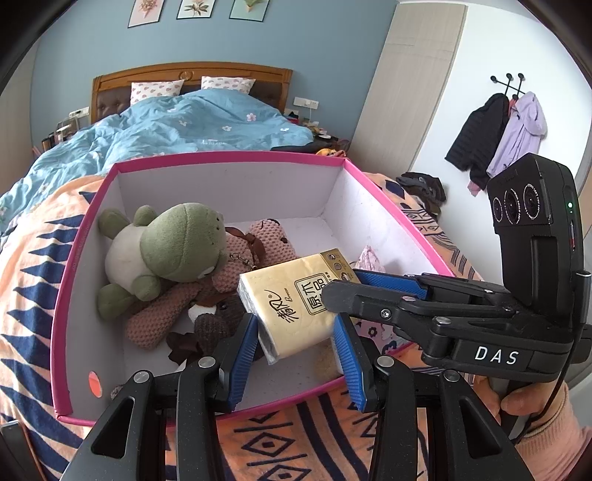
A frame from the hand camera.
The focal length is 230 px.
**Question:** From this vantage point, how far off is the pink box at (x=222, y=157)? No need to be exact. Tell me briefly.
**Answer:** The pink box at (x=222, y=157) appears at a camera distance of 22 cm.

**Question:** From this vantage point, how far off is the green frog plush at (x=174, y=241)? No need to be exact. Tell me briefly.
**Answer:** The green frog plush at (x=174, y=241) appears at a camera distance of 13 cm.

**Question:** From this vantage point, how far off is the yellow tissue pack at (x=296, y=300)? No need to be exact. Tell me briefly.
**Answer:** The yellow tissue pack at (x=296, y=300) appears at a camera distance of 12 cm.

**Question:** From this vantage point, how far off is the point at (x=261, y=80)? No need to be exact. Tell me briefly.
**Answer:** The point at (x=261, y=80) appears at a camera distance of 142 cm.

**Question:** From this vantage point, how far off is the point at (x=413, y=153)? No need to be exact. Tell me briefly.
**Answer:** The point at (x=413, y=153) appears at a camera distance of 152 cm.

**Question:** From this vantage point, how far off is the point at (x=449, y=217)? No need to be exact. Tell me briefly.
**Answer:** The point at (x=449, y=217) appears at a camera distance of 136 cm.

